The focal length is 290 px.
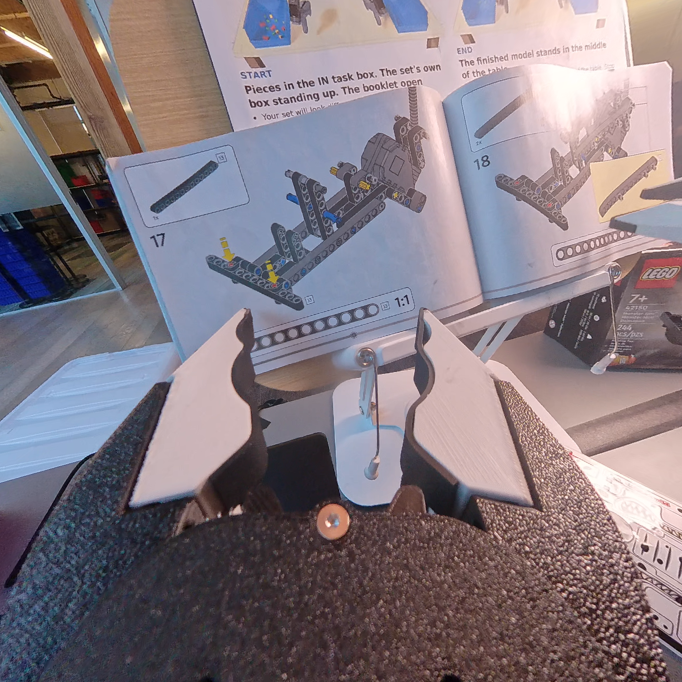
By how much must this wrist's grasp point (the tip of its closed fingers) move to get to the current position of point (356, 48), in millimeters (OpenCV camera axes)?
(9, -151, 9)

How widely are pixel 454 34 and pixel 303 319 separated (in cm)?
19.6

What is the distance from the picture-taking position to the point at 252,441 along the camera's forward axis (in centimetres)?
7.1

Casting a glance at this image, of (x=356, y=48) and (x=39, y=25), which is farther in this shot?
(x=39, y=25)

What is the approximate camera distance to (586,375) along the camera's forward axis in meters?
0.339

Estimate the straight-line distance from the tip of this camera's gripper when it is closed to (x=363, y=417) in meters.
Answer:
0.209

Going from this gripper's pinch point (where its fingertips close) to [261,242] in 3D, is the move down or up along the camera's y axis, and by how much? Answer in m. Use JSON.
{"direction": "up", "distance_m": 0.040}

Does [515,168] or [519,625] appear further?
[515,168]

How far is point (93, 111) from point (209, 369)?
2.359 meters

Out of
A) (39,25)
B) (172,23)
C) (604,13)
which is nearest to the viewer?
(172,23)

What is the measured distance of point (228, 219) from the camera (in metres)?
0.153

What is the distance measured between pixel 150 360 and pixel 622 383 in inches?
47.43

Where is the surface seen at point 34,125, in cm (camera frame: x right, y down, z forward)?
(-449.0, -315.9, 418.8)

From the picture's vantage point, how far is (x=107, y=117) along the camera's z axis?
160.3 centimetres

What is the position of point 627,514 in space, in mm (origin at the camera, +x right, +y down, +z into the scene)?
(218, 132, 218)

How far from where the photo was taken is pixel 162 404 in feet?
0.267

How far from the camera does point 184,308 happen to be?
0.509 ft

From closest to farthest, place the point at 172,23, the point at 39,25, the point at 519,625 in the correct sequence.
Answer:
the point at 519,625 < the point at 172,23 < the point at 39,25

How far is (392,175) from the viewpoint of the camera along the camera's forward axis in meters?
0.158

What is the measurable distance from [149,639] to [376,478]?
0.255 m

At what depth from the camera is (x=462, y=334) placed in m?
0.174

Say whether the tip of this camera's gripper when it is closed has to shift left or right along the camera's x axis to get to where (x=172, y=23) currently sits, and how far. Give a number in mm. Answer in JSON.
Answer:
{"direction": "left", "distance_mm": 84}

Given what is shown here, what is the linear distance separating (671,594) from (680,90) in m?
0.696

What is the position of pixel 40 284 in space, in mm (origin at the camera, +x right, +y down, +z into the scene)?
(-3565, -668, 3393)

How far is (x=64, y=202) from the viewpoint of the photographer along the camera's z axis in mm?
2760

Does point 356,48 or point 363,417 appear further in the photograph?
point 363,417

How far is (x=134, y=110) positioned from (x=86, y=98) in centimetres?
224.2
